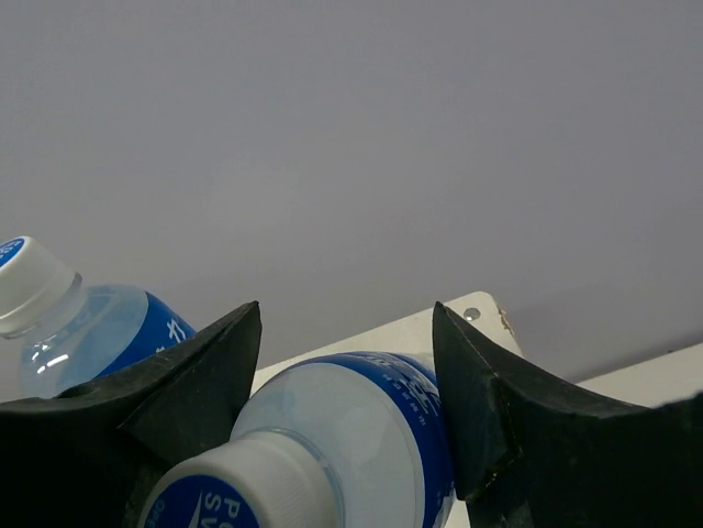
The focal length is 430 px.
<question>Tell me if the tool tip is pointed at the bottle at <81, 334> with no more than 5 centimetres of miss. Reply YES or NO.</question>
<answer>NO</answer>
